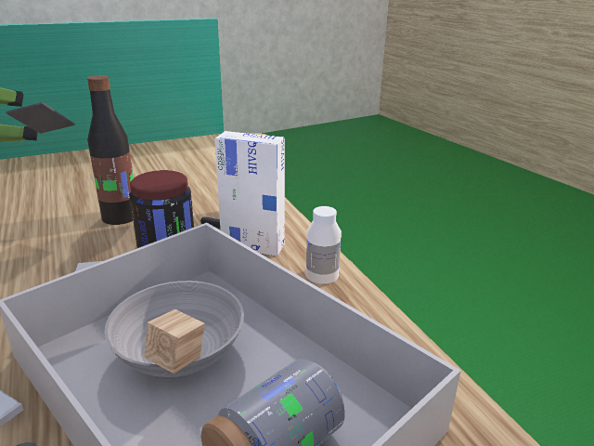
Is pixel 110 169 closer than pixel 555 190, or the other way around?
pixel 110 169

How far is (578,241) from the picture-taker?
105.34 inches

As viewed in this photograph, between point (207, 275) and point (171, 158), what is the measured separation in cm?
49.2

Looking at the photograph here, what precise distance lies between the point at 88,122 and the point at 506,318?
5.706ft

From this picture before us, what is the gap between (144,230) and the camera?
0.727m

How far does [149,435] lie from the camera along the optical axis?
0.465 meters

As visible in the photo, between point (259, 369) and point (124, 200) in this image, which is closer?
point (259, 369)

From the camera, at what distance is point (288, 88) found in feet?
13.867

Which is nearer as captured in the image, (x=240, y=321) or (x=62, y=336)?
(x=240, y=321)

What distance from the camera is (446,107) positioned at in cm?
409.7

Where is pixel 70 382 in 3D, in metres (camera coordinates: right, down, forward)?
(-0.232, 0.163, 0.522)

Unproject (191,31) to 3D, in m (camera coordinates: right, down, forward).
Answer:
(-0.237, -0.432, 1.148)

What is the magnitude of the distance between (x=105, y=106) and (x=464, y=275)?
197.0 cm

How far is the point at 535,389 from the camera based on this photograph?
1739 millimetres

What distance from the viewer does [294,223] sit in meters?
0.849

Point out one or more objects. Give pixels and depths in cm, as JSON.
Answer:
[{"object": "bottle", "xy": [109, 155], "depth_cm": 78.3}, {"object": "tile", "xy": [40, 117], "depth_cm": 75.4}]

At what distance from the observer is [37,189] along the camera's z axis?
961 mm

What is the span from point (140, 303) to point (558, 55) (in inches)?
133.87
